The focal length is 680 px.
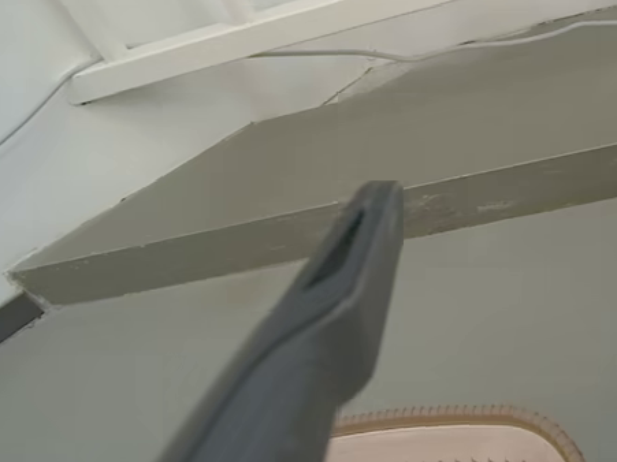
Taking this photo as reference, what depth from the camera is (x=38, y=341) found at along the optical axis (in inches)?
40.88

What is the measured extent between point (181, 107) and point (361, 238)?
3.235 ft

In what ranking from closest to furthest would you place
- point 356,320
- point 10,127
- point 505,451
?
point 356,320, point 505,451, point 10,127

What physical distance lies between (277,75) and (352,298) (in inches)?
40.18

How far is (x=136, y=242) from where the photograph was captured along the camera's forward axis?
3.144 ft

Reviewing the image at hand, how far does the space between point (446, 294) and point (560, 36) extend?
0.413 metres

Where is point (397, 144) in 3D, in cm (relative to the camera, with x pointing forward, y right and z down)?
(84.5, 11.0, -10.7)

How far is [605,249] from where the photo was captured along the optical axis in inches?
25.18

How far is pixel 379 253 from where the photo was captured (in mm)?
96

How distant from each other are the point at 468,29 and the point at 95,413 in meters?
0.681

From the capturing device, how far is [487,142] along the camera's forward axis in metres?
0.755

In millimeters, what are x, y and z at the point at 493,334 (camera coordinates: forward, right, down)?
(643, 176, 103)

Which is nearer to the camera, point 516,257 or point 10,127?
point 516,257

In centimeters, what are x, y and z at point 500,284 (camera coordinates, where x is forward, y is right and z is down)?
(68.3, 19.6, 6.0)

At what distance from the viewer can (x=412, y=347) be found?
2.245ft

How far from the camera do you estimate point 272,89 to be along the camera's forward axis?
3.555 ft

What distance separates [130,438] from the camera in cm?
80.5

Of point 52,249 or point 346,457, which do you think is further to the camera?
point 52,249

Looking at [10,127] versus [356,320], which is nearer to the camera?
[356,320]

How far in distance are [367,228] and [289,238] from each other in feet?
2.525

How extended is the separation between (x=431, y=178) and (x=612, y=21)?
1.075ft

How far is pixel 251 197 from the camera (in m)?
0.910

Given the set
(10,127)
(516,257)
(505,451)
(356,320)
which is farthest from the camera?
(10,127)
